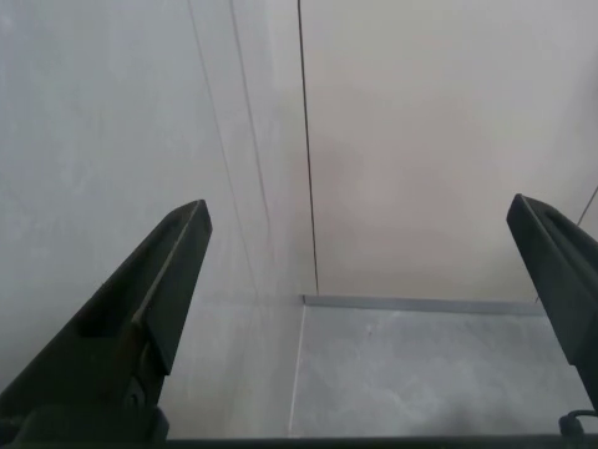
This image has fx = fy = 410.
Which is nearer to us in this shot, the surface at [381, 205] or the grey floor near [432, 374]? the surface at [381, 205]
Which is nearer to us in this shot, the surface at [355, 51] or the surface at [282, 309]? the surface at [355, 51]
What is the distance between the camera and the surface at [497, 181]? 576mm
At what distance from the camera does the surface at [571, 181] appear? 565mm
